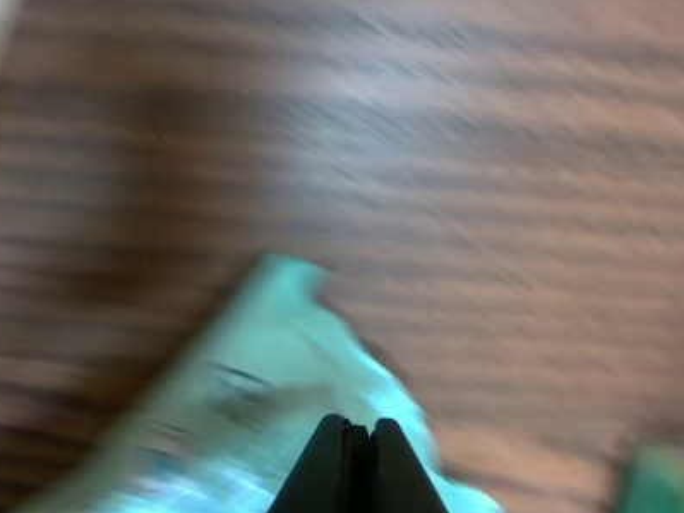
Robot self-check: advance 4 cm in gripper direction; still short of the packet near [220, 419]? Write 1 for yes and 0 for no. 0
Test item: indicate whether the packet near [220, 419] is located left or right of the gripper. Left
